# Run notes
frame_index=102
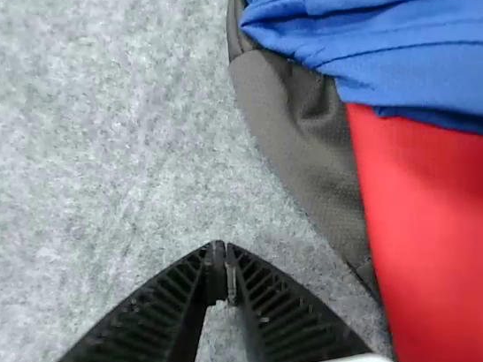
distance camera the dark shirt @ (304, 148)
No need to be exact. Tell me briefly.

The dark shirt @ (304, 148) sits about 14 centimeters away.

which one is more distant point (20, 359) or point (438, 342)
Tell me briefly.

Point (20, 359) sits farther back.

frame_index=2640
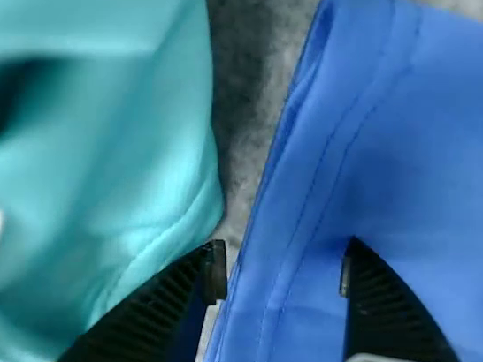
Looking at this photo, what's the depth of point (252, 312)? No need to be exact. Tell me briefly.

Looks like 14 centimeters.

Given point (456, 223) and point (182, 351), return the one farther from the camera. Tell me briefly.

It would be point (456, 223).

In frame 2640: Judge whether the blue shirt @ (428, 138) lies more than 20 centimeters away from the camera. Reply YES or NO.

NO

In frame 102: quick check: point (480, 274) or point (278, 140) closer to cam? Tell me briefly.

Point (480, 274) sits closer.

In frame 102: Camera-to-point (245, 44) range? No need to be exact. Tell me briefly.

Somewhere near 14 centimeters.

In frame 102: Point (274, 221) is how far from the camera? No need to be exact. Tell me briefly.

14 centimeters from the camera.

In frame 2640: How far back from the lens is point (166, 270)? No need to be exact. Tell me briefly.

Estimated at 11 centimeters.

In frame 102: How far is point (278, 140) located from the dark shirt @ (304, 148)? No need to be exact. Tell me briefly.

I get 1 centimeter.

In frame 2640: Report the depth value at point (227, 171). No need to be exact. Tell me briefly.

Depth: 12 centimeters.

